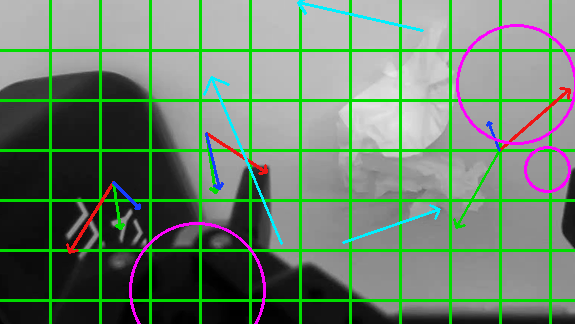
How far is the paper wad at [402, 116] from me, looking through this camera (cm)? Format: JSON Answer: {"value_cm": 29.8}
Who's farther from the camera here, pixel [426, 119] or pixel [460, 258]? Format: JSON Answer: {"value": "pixel [460, 258]"}
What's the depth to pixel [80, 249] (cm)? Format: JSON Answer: {"value_cm": 27.2}
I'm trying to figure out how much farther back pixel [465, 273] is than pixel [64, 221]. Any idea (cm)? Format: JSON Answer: {"value_cm": 12.0}
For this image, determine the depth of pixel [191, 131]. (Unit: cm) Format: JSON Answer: {"value_cm": 36.0}
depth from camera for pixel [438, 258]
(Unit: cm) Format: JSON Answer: {"value_cm": 38.1}
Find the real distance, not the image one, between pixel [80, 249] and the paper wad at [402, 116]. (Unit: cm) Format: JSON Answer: {"value_cm": 17.7}
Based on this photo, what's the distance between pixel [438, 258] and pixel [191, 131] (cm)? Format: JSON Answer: {"value_cm": 18.9}
